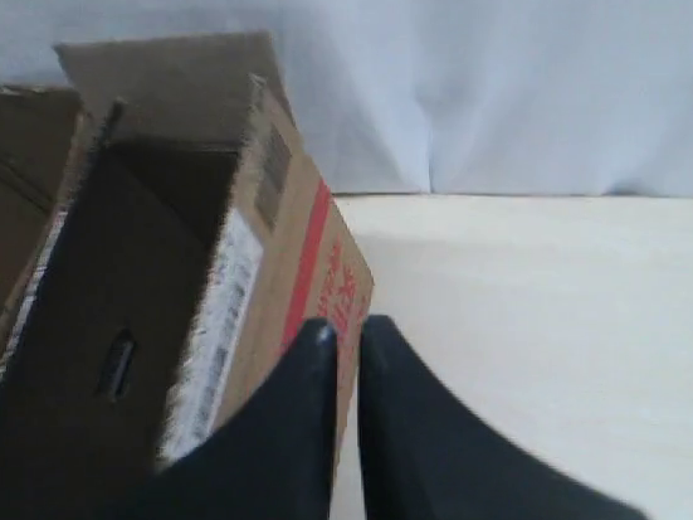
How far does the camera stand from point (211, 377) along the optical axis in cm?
25.0

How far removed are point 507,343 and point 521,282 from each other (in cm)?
4.7

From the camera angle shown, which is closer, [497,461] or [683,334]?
[497,461]

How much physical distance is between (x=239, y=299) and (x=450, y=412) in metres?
0.191

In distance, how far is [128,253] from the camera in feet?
1.309

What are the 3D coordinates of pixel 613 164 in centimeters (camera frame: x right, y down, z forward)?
(18.6, -6.7, 44.0)

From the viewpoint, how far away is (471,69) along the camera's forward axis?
374 mm

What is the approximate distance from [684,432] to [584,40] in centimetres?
24.3

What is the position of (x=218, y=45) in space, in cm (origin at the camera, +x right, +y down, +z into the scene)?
(-6.2, -10.3, 29.1)

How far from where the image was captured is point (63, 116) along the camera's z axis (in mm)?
424

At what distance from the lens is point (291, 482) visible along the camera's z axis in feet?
0.207

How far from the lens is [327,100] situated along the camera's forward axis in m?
0.409

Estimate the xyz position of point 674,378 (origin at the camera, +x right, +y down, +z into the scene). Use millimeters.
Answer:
(208, 74, 410)

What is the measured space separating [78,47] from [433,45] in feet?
0.644

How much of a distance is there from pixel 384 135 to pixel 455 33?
0.343 ft

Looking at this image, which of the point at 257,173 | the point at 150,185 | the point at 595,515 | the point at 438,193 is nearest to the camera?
the point at 595,515

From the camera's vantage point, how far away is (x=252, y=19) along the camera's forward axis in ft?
1.162

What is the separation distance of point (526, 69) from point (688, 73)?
8.7 cm

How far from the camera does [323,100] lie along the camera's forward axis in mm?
409

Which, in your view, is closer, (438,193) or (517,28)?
(517,28)

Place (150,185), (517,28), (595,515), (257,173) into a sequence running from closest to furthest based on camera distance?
(595,515)
(257,173)
(517,28)
(150,185)

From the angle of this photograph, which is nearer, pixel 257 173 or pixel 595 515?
pixel 595 515

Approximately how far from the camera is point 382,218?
0.517m
